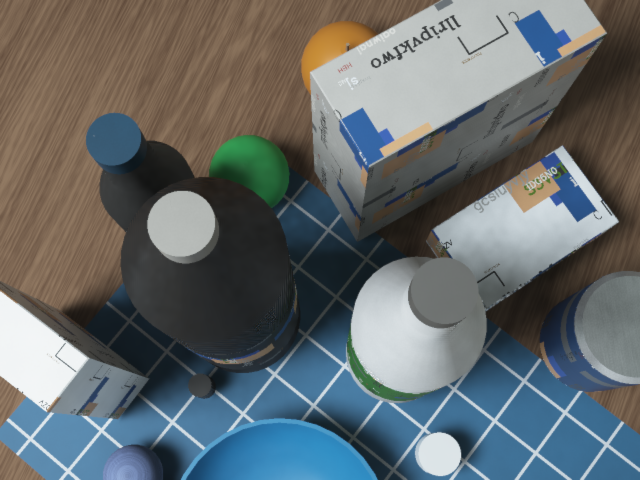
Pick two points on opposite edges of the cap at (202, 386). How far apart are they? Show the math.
True span ≈ 2.1 cm
Edge pixels: (189, 380), (214, 392)
Apparent span = √((214 - 189)² + (392 - 380)²) = 28 px
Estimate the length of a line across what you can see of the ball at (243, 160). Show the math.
True span ≈ 5.8 cm
Edge pixels: (219, 148), (288, 183)
Apparent span = √((288 - 219)² + (183 - 148)²) = 77 px
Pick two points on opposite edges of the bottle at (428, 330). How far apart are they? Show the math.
True span ≈ 7.6 cm
Edge pixels: (349, 330), (485, 330)
Apparent span = 485 - 349 = 136 px
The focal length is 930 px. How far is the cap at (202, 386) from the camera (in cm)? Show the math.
Distance = focal length · true span / apparent span = 930 · 2.1 / 28 = 69.8 cm
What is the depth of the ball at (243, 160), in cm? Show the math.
Distance = focal length · true span / apparent span = 930 · 5.8 / 77 = 70.1 cm
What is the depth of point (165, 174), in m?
0.561
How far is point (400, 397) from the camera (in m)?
0.609
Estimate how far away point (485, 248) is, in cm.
68.2
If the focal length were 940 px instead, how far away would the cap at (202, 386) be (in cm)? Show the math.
Distance = focal length · true span / apparent span = 940 · 2.1 / 28 = 70.5 cm
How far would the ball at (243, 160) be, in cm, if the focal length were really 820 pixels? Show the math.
Distance = focal length · true span / apparent span = 820 · 5.8 / 77 = 61.8 cm
